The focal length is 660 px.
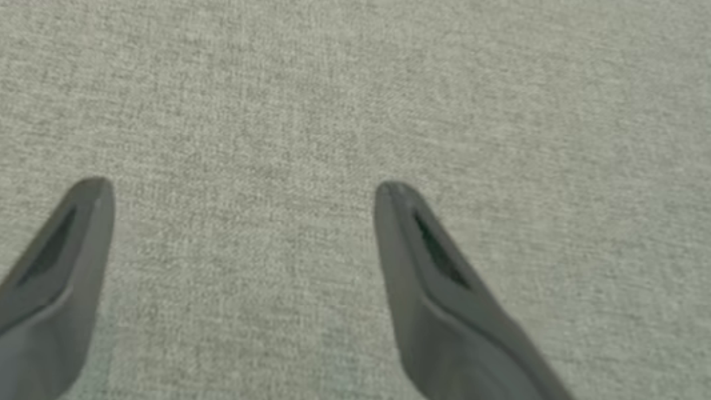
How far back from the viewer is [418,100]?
18.4cm

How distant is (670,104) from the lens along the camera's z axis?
22.4 cm

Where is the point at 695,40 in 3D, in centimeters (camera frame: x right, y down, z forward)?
(12.0, -5.8, 25.5)

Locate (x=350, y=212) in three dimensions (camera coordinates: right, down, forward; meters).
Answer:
(-0.001, 0.003, 0.157)

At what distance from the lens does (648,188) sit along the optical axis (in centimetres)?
19.7

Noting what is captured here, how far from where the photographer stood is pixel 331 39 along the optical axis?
186 mm

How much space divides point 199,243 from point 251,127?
36mm

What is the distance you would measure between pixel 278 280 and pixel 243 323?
0.041 feet

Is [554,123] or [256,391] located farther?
[554,123]

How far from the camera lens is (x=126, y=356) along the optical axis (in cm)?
12.1

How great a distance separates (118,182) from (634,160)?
0.14 metres

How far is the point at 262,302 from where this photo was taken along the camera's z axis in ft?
0.45

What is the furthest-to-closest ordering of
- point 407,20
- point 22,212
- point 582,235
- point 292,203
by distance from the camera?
point 407,20
point 582,235
point 292,203
point 22,212

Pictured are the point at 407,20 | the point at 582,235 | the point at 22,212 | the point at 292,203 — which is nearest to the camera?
the point at 22,212

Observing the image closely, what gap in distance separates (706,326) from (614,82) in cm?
8.0

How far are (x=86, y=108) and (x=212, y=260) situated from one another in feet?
0.16

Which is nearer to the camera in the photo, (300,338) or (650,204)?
(300,338)

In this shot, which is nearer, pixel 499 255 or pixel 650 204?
pixel 499 255

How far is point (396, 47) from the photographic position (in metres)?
0.20

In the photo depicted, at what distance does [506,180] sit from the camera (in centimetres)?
17.9

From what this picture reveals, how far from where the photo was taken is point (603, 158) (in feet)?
0.65

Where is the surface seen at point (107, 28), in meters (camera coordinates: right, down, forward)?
(-0.064, -0.045, 0.159)

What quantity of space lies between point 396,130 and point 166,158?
0.06 m
